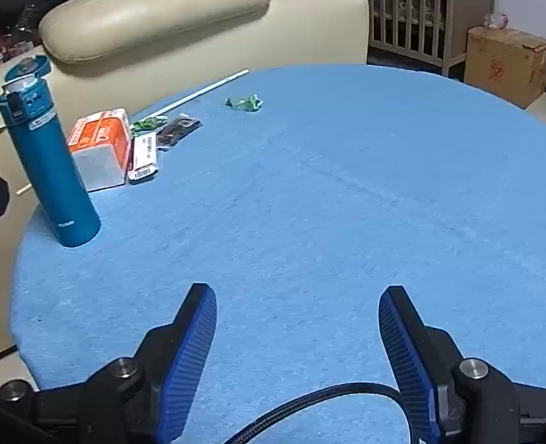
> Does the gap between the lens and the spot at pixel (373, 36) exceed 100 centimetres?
yes
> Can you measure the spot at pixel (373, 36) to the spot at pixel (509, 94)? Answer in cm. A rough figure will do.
94
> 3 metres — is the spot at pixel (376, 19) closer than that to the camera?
yes
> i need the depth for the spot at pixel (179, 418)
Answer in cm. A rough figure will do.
8
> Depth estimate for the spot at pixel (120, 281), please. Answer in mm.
417
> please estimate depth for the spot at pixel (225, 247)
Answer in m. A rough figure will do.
0.45
